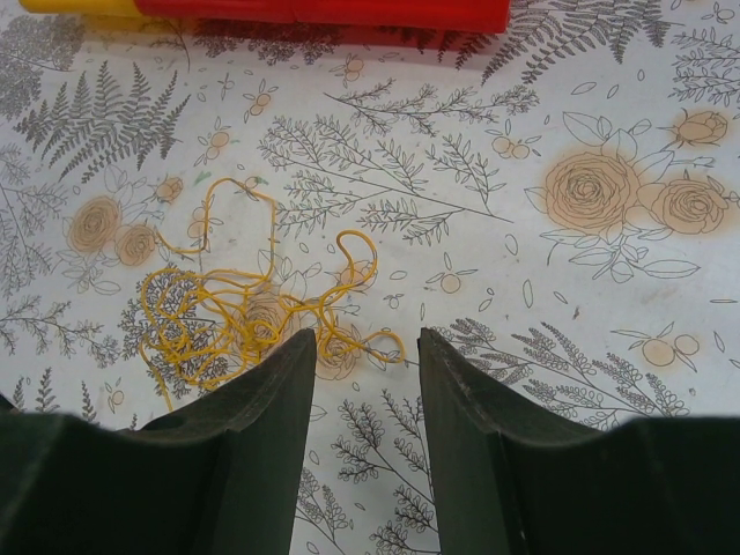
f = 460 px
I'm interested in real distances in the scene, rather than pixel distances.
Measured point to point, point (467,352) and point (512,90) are 139 millimeters apart.
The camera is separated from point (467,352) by 202 millimeters.
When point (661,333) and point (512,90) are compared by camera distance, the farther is point (512,90).
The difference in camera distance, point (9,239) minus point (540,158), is 86 millimeters.
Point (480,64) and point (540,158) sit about 69 millimeters from each other.
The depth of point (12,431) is 33 millimeters.
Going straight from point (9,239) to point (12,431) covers 354 millimeters.
